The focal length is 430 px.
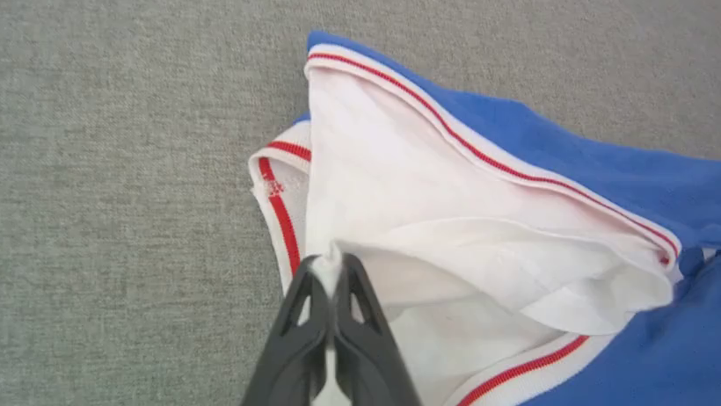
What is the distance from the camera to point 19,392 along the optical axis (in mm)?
127

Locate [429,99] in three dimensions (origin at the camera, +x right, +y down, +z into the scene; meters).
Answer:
(0.026, -0.040, 0.169)

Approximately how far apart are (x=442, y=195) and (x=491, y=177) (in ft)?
0.083

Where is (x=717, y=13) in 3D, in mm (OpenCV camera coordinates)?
(321, -170, 388)

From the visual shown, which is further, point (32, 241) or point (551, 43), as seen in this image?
point (551, 43)

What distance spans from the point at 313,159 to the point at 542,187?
0.094m

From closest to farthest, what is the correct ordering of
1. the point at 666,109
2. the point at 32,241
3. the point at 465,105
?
the point at 32,241 < the point at 465,105 < the point at 666,109

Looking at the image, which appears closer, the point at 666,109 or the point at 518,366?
the point at 518,366

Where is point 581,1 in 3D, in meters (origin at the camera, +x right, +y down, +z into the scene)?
(0.150, -0.138, 0.298)

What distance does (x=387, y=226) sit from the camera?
0.147 metres

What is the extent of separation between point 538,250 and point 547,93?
0.116m

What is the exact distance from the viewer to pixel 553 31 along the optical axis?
0.269 metres

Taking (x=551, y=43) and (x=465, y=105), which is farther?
(x=551, y=43)

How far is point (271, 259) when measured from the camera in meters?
0.161

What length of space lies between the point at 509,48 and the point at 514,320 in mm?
153

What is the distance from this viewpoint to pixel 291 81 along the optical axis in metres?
0.188

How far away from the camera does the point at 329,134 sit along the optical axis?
5.93 inches

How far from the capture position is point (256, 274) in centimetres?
15.8

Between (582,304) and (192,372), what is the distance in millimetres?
148

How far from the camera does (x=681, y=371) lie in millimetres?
210

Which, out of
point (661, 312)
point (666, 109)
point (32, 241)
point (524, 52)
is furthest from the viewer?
point (666, 109)

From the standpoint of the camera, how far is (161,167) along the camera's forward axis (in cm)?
15.7

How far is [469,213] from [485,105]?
2.35 inches
